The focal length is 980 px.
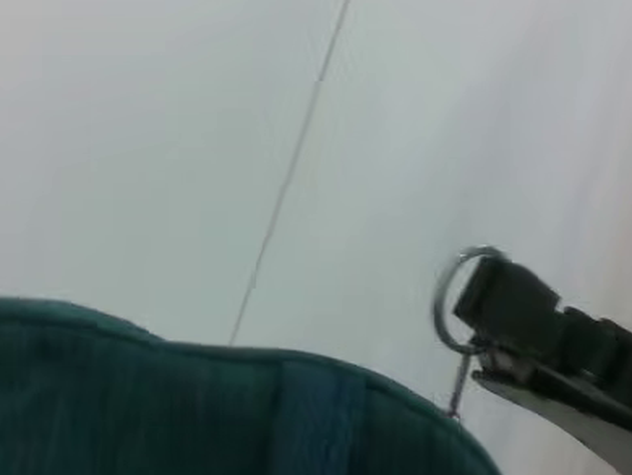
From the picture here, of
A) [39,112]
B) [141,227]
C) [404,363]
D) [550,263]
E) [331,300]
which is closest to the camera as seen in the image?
[39,112]

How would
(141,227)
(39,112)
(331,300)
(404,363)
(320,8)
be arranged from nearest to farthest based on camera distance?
(39,112) → (141,227) → (320,8) → (331,300) → (404,363)

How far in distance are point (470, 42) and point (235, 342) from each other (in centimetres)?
35.9

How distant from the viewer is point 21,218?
0.51 metres

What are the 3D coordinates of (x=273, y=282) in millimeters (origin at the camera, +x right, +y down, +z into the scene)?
(-31, 33, 719)

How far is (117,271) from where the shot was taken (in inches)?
22.78

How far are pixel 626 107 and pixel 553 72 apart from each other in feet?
0.83

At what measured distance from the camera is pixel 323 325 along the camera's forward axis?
794 mm

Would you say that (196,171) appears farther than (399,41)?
No

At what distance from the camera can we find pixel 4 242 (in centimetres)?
50.3

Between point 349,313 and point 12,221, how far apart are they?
0.38m

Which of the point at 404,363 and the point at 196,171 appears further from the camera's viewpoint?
the point at 404,363

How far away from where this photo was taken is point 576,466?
1.51 metres

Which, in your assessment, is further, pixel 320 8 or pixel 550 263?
pixel 550 263

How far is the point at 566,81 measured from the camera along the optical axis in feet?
3.54

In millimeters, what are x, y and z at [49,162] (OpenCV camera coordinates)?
(-141, -40, 516)

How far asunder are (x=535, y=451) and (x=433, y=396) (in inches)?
15.10

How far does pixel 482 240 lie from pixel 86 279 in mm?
536

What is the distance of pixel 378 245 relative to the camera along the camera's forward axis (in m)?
0.83

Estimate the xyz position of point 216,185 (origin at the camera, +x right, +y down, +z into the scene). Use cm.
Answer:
(-6.4, -3.4, 63.6)

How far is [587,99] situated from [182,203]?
669 millimetres

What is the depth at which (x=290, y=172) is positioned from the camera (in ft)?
2.31

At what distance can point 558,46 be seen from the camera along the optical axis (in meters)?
1.04
